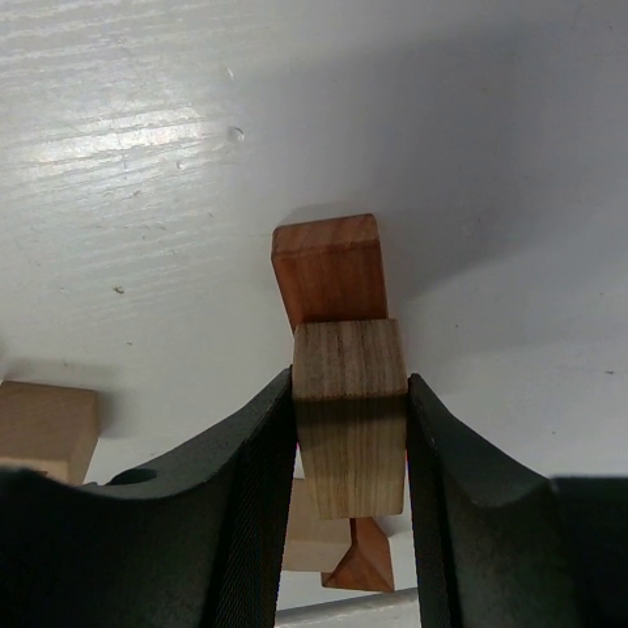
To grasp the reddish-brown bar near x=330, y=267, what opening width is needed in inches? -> 1.1 inches
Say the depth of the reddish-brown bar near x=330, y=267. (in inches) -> 5.5 inches
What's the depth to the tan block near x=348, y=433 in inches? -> 5.4 inches
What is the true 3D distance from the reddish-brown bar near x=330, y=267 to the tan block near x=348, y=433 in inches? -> 1.8 inches
